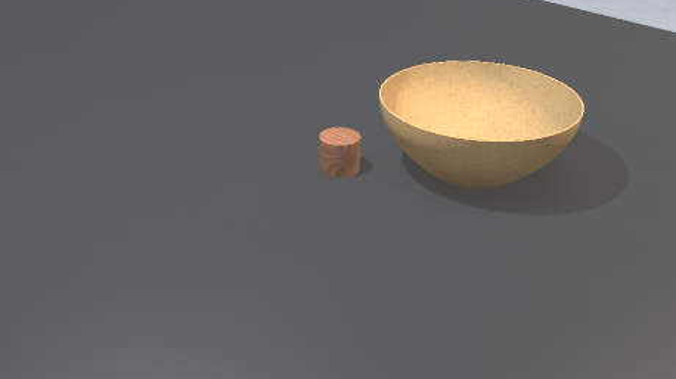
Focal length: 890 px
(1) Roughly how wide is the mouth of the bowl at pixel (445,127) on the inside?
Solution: 0.177 m.
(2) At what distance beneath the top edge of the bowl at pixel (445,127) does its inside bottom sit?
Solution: 0.069 m.
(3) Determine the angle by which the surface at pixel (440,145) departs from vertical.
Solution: 13 deg.
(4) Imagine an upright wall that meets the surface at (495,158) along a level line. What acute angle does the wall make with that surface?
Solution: 20 deg.
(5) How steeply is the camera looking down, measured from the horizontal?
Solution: 29 deg.
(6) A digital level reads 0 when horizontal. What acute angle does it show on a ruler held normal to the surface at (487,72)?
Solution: 12 deg.
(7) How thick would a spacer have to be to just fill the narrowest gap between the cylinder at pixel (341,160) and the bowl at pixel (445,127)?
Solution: 0.026 m.
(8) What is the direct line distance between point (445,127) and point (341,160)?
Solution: 0.131 m.
